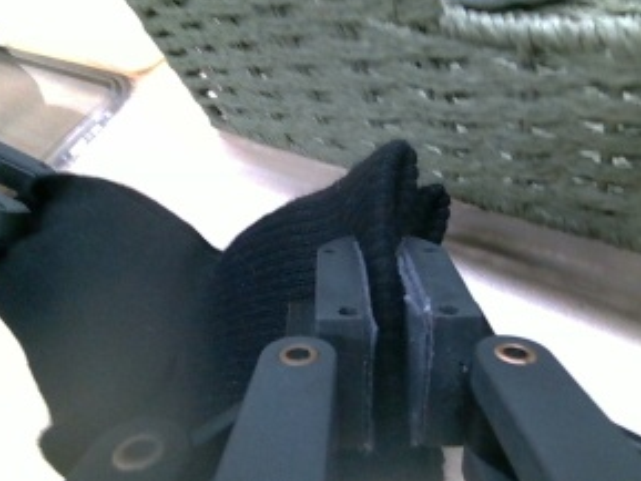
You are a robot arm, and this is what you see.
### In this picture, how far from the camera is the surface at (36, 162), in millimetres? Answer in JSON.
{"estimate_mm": 263}

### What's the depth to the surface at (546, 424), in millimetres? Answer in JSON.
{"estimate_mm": 55}

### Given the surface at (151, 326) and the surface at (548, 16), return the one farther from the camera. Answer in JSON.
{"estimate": "surface at (151, 326)"}

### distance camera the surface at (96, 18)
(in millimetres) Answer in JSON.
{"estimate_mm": 374}

